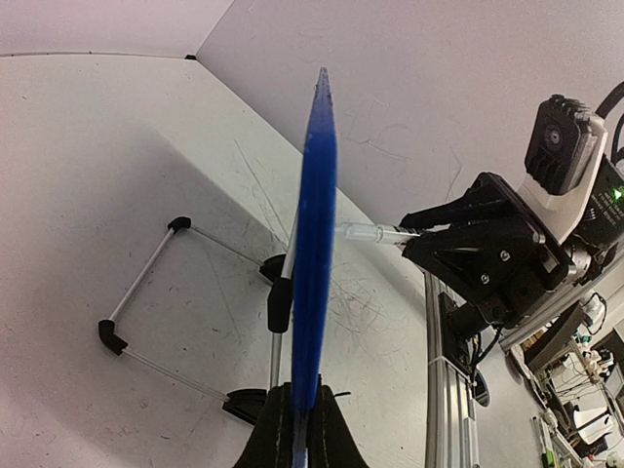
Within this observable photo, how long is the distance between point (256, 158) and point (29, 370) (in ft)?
1.477

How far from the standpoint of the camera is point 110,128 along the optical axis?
334 mm

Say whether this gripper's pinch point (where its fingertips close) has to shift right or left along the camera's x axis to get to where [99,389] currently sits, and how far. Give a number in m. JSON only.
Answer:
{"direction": "left", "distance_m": 0.128}

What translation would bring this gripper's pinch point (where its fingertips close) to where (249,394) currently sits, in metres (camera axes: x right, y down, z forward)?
(-0.042, 0.077, 0.139)

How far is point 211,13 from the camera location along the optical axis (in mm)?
606

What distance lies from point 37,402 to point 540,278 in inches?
12.25

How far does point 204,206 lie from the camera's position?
0.360 meters

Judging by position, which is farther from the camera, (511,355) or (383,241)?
(511,355)

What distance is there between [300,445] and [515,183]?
689 mm

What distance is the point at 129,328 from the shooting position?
8.22 inches

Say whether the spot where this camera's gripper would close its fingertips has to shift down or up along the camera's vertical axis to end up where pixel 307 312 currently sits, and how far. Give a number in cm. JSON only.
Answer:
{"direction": "up", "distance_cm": 3.6}

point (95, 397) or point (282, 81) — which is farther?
point (282, 81)

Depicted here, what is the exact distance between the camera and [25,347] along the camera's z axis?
5.71 inches

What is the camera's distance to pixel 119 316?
0.209 meters

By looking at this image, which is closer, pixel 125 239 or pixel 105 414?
pixel 105 414

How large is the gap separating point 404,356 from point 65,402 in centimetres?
40.2

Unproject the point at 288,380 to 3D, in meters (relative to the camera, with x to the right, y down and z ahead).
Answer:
(-0.014, 0.134, 0.271)

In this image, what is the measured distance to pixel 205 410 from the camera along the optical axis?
0.669ft

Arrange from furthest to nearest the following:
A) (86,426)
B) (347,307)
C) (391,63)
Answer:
(391,63)
(347,307)
(86,426)

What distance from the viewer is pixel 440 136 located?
613 millimetres

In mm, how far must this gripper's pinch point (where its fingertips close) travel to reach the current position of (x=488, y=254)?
149

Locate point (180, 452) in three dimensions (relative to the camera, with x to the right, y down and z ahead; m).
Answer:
(-0.079, 0.145, 0.170)

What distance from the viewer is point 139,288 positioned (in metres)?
0.237

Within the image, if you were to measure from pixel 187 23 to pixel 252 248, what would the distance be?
53.3cm

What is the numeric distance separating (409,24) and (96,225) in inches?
25.12

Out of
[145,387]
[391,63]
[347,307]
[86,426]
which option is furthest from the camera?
[391,63]

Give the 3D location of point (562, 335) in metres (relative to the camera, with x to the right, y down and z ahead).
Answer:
(0.941, 0.394, 0.911)
